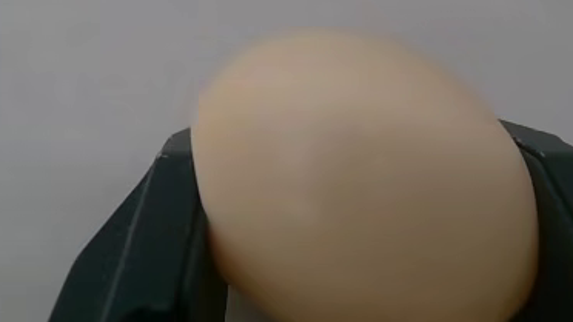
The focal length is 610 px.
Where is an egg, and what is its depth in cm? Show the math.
Location: (367, 191)
Endpoints: (199, 194), (532, 194)
Size in pixels = 532 - 199 = 333 px
True size ≈ 3.9 cm
Depth = focal length · true size / size in pixels = 610 · 3.9 / 333 = 7.1 cm
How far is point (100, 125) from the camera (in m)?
0.103
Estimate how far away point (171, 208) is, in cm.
6.9
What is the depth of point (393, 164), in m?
0.068
